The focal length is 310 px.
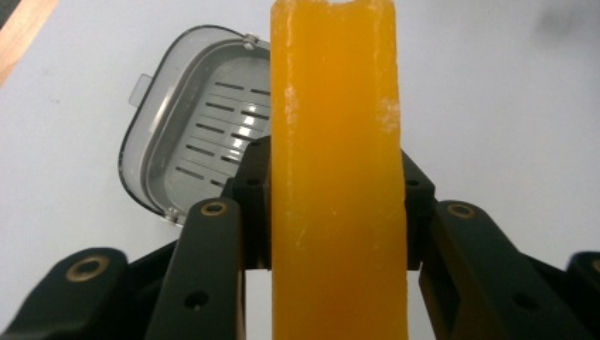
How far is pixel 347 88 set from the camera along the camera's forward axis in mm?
67

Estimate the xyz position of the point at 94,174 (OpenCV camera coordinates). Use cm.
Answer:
(-16.3, 0.4, 24.1)

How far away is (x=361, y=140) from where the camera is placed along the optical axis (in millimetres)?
67

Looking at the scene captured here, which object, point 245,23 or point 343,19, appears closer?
point 343,19

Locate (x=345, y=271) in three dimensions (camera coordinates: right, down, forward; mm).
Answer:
(10, 22, 66)

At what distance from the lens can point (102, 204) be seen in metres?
0.235

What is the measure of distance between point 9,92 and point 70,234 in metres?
0.138

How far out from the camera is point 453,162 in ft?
0.727

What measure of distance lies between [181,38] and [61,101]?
0.487 feet

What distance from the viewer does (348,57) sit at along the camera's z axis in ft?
0.222

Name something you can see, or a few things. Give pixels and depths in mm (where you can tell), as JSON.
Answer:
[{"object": "clear grey plastic dish", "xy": [194, 118]}, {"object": "orange sponge", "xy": [336, 177], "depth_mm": 67}]

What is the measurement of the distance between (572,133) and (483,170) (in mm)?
71

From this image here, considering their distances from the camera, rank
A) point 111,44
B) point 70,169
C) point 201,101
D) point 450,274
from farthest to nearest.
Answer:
point 111,44
point 70,169
point 201,101
point 450,274

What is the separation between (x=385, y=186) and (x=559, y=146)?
0.744ft

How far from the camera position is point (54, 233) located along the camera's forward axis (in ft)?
0.766

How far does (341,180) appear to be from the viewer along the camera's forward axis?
0.219ft

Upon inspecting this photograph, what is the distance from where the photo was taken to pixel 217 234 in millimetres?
66

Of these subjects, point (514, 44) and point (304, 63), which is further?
point (514, 44)
